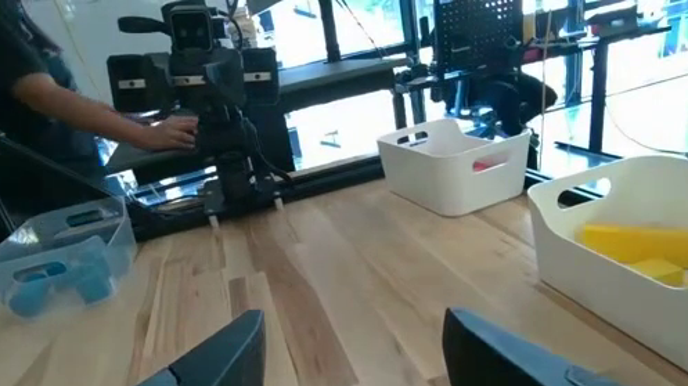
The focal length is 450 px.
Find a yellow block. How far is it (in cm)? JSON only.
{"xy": [630, 244], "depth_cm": 38.6}
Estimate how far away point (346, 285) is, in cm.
46.9
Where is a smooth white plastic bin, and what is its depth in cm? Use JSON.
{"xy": [433, 158], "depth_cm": 54.1}
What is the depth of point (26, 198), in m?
0.685
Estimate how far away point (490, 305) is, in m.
0.392
